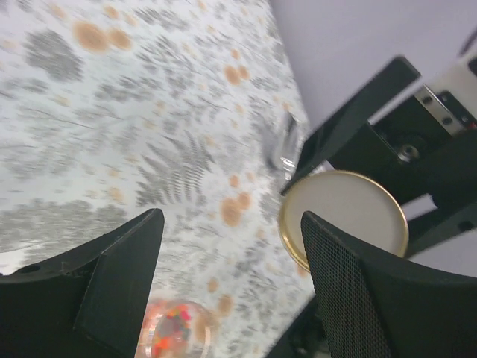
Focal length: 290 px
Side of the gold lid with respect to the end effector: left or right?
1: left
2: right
2: right
